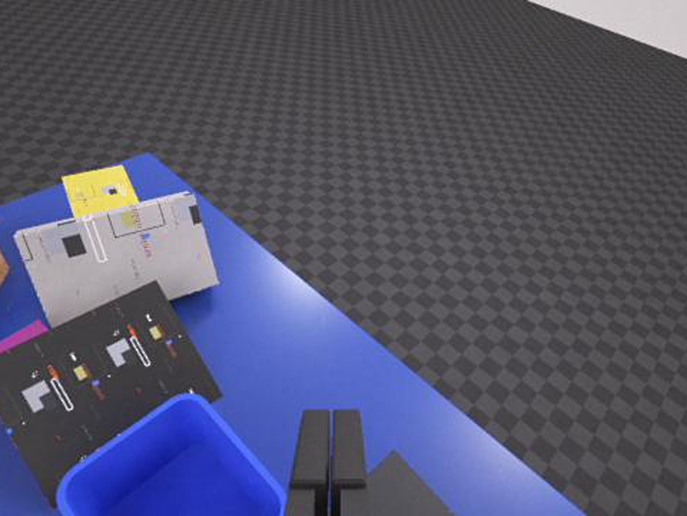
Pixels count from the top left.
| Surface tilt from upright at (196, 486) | 90 degrees |
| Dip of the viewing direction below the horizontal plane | 45 degrees |
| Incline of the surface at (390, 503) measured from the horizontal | 0 degrees |
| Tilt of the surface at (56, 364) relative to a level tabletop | 33 degrees |
